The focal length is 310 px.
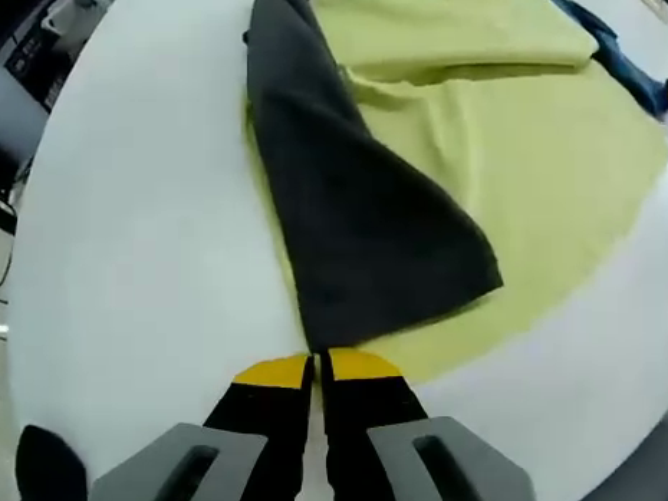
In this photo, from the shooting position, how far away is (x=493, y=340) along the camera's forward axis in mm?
126

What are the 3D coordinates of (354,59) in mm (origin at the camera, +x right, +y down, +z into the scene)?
(15, -112, 155)

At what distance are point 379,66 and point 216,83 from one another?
0.391 ft

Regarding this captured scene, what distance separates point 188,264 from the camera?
147 millimetres

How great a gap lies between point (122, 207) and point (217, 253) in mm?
81

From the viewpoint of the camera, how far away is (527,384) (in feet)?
0.395

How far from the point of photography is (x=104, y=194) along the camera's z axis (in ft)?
0.539

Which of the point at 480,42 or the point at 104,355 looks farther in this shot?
the point at 480,42

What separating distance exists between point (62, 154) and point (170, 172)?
0.477 ft

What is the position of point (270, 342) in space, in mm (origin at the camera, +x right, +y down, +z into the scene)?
(-28, 43, 135)

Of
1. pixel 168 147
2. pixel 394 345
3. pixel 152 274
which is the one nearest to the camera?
pixel 394 345

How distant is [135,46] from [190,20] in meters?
0.068

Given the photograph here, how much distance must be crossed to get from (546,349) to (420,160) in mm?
121

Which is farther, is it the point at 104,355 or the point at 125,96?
the point at 125,96

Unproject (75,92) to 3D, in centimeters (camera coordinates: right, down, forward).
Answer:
(-28.2, -16.7, 20.9)

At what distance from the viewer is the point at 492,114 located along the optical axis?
0.513ft

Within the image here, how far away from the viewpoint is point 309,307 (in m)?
0.127

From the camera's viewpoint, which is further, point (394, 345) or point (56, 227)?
point (56, 227)

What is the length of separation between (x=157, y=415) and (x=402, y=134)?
19.9cm

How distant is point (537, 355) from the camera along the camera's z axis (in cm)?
12.4

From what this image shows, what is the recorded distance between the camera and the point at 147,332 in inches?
5.40

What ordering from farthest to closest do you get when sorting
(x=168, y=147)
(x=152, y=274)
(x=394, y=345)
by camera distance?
(x=168, y=147) → (x=152, y=274) → (x=394, y=345)

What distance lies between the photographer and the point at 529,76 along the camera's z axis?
16.5 centimetres
